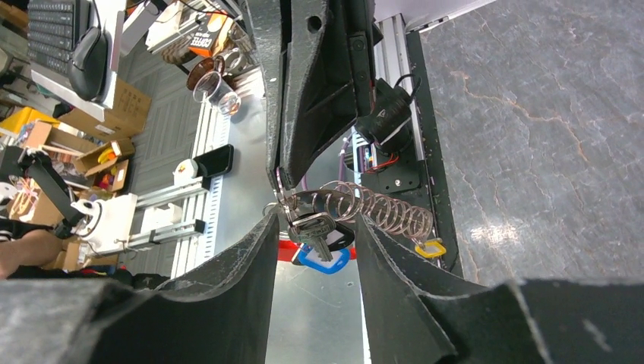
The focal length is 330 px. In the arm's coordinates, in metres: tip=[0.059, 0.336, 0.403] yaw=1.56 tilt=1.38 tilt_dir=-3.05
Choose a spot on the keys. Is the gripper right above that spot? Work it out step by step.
Keys: pixel (319, 230)
Going straight down, the gripper lands at: (448, 304)
Error right in the image ≈ -0.010 m
Error up in the image ≈ 0.003 m
Image right, in the arm's axes = (cos(yaw), sin(yaw)) = (cos(1.56), sin(1.56)) = (0.011, 1.000)
Image up, in the arm's axes = (-sin(yaw), cos(yaw)) = (-1.000, 0.011)
Move = error right · image right + error up · image up = -0.010 · (0.011, 1.000) + 0.003 · (-1.000, 0.011) = (-0.003, -0.010) m
Goal = tip + move = (0.059, 0.336) + (-0.003, -0.010) = (0.056, 0.326) m
Distance to move = √((-0.003)² + (-0.010)²) = 0.010 m
Lined up (within 0.02 m)? 0.010 < 0.02, so yes
